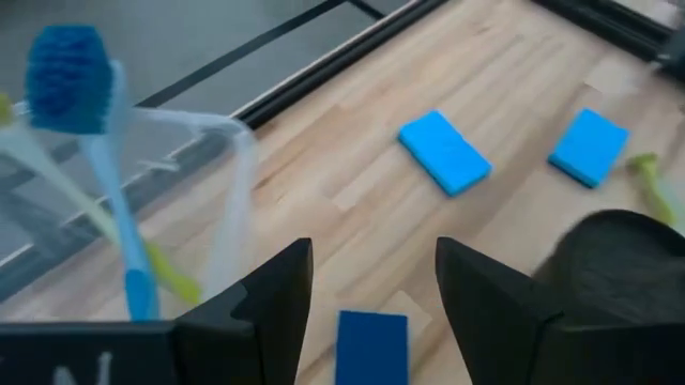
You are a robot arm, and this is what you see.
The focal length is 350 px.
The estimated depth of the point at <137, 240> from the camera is 10.3 inches.
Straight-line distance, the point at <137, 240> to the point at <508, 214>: 14.4 inches.
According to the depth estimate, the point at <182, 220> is 14.3 inches from the camera.
